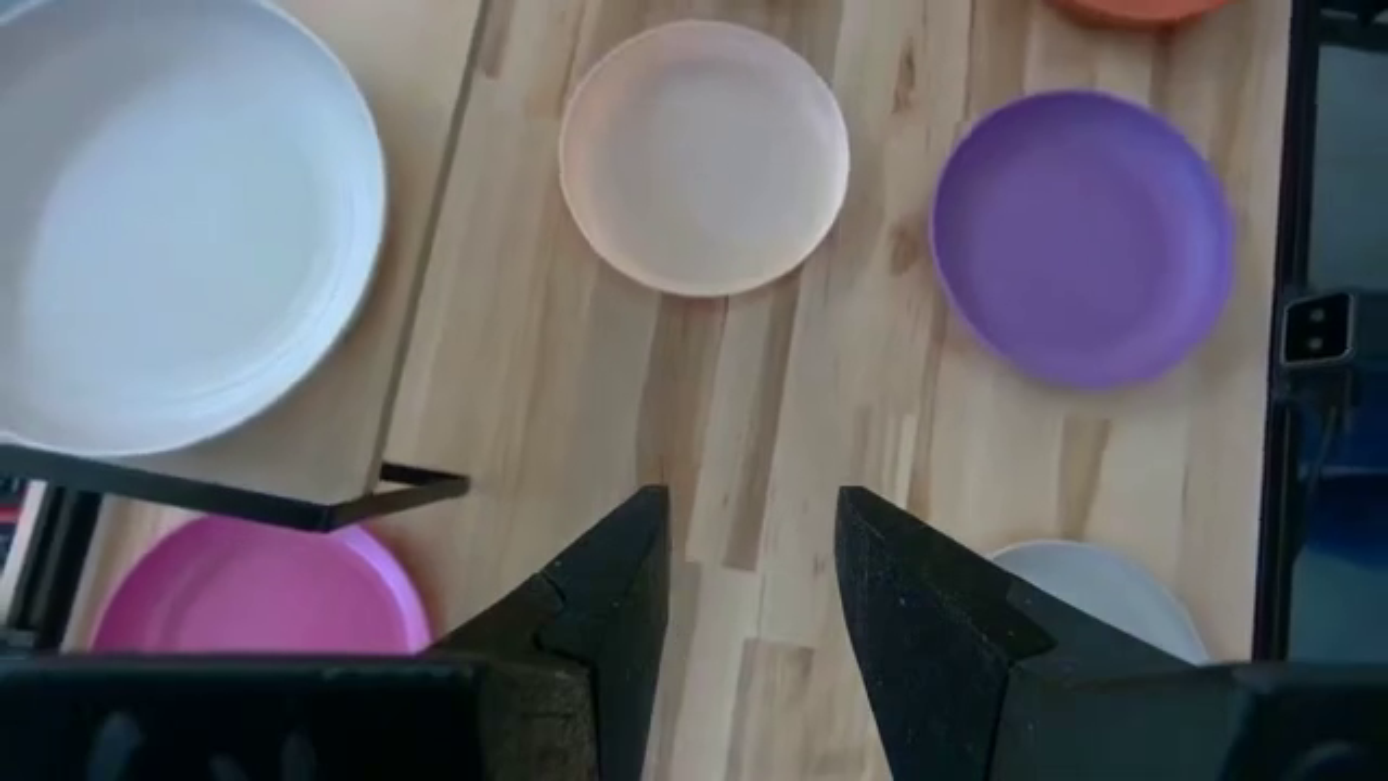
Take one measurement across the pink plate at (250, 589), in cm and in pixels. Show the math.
True size ≈ 17.0 cm
Edge pixels: (118, 584), (415, 586)
Size in pixels = √((415 - 118)² + (586 - 584)²) = 297 px
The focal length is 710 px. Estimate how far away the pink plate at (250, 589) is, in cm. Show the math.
Distance from the camera = focal length × true size / size in pixels = 710 × 17.0 / 297 = 40.6 cm
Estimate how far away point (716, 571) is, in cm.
43.5
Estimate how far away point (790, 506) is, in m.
0.442
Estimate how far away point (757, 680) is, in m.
0.427
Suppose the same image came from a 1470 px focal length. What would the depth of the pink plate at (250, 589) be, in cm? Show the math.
Distance from the camera = focal length × true size / size in pixels = 1470 × 17.0 / 297 = 84.1 cm
